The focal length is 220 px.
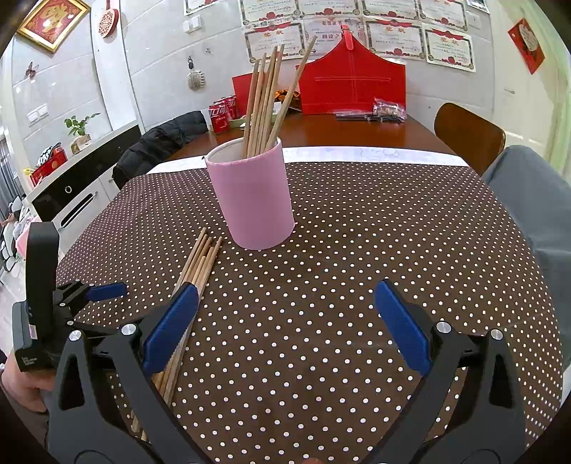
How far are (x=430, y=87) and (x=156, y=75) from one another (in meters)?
1.460

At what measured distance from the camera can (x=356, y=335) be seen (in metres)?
0.156

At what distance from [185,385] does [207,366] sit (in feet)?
0.094

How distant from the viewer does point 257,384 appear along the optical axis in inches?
5.31

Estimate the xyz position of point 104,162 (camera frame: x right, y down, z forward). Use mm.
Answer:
(-1051, -332, 908)

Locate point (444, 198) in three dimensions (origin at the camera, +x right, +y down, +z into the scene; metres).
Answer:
(0.238, -0.033, 0.269)

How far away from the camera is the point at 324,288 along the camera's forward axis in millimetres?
196

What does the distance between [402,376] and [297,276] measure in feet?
0.449

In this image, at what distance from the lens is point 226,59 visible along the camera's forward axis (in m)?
0.838

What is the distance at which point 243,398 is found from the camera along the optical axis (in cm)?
12.5

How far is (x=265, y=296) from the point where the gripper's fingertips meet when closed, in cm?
8.2

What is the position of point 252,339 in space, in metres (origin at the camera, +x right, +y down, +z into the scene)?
(-0.029, 0.102, 0.167)

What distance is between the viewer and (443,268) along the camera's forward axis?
0.597ft

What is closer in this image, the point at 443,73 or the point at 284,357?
the point at 284,357

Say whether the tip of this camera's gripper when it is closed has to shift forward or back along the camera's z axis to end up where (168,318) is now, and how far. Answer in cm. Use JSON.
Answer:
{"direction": "back", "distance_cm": 5.5}

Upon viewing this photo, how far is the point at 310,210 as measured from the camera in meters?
0.295

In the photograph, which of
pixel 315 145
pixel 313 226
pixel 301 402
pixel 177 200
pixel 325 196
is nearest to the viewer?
pixel 301 402

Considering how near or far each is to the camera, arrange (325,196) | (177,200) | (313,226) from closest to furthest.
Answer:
(313,226)
(325,196)
(177,200)

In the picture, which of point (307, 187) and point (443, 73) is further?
point (443, 73)

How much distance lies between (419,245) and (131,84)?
5.377 ft

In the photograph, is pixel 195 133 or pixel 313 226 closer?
pixel 313 226

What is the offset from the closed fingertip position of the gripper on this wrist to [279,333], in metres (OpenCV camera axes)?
(-0.007, 0.059, 0.040)

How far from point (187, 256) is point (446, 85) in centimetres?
117.5

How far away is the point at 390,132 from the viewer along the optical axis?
52.1 centimetres

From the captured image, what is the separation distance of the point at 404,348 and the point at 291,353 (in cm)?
10.8

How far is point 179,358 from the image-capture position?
0.151m

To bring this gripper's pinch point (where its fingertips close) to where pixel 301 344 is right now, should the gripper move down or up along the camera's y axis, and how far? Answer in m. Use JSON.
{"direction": "down", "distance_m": 0.064}
